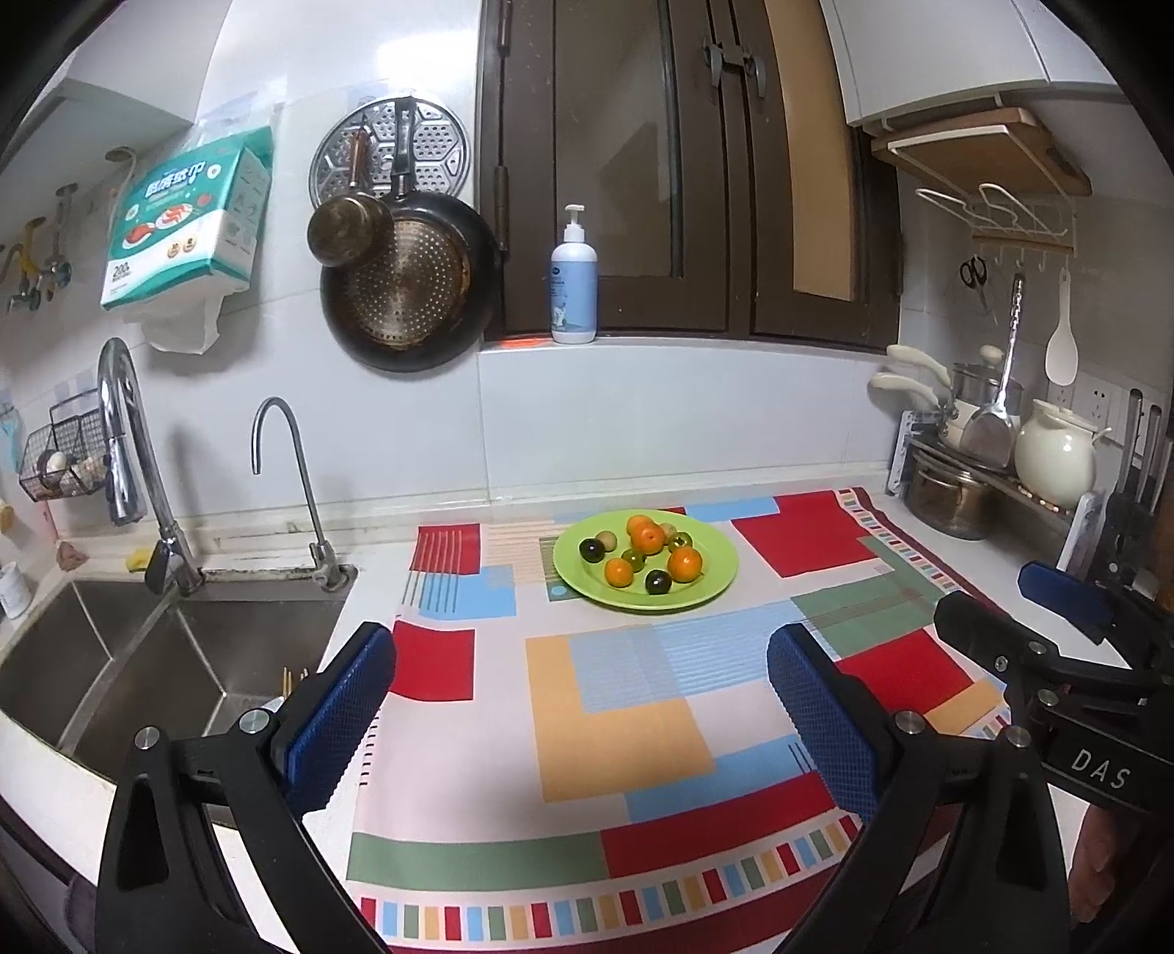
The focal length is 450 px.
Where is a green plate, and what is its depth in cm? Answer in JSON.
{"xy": [719, 558], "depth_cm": 50.8}
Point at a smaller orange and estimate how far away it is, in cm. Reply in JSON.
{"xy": [617, 571], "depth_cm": 47.1}
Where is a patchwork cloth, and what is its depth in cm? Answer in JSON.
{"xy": [580, 776], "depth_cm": 27.2}
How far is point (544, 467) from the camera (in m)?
0.59
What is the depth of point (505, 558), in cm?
53.9
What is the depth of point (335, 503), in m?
0.56
